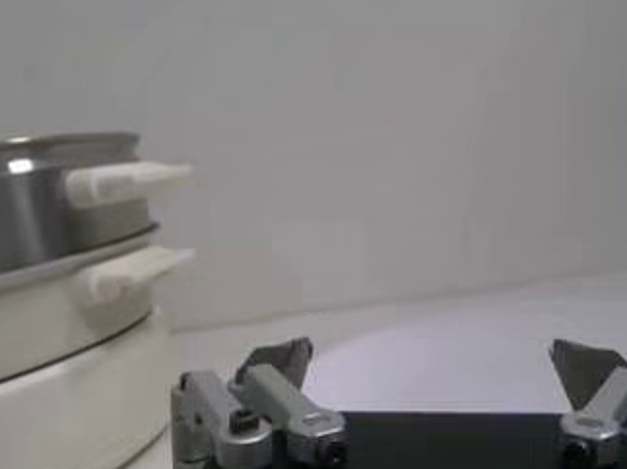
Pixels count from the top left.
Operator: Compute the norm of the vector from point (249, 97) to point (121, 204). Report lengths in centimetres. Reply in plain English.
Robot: The segment joining point (249, 97) and point (121, 204) has a length of 30.3 cm.
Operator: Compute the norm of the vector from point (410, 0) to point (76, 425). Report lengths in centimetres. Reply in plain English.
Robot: The segment joining point (410, 0) and point (76, 425) has a length of 49.6 cm.
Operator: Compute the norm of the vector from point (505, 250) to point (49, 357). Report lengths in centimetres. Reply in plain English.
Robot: The segment joining point (505, 250) and point (49, 357) has a length of 46.1 cm.
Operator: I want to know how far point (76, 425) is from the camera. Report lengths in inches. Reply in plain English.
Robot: The camera sees point (76, 425) at a depth of 16.3 in.
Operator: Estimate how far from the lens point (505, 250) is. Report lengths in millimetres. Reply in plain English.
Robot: Point (505, 250) sits 680 mm from the camera.
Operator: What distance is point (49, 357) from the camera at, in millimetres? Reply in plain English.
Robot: From the lens, point (49, 357) is about 403 mm away.
